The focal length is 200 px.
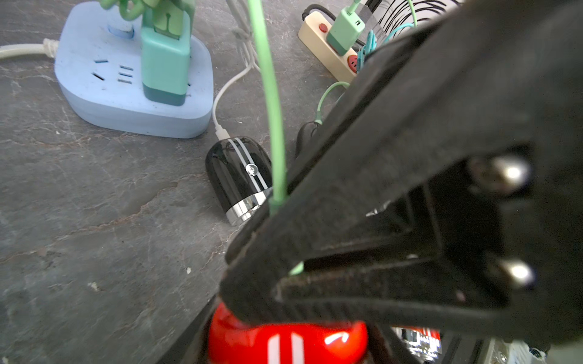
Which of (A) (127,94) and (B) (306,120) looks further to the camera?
(B) (306,120)

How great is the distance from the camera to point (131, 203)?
0.144m

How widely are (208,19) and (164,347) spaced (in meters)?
0.325

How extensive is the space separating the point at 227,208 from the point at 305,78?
0.819 feet

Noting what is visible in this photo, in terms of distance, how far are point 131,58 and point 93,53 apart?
0.070 feet

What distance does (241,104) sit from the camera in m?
0.232

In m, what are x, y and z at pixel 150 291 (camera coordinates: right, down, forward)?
(-0.089, 0.064, 0.130)

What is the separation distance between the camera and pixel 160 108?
151 millimetres

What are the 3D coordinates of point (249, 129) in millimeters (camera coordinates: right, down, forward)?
(-44, -56, 224)

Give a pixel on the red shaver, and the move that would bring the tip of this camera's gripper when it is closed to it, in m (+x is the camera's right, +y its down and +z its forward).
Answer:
[284, 340], offset (-0.002, -0.009, -0.037)

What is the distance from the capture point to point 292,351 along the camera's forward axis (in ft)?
0.188

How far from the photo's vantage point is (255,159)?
0.567 ft

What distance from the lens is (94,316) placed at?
11.4cm

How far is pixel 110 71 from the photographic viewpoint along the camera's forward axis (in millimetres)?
144

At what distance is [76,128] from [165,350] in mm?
155

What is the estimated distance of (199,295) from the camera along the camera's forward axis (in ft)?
0.466

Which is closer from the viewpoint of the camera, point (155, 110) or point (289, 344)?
point (289, 344)

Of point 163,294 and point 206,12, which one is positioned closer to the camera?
point 163,294
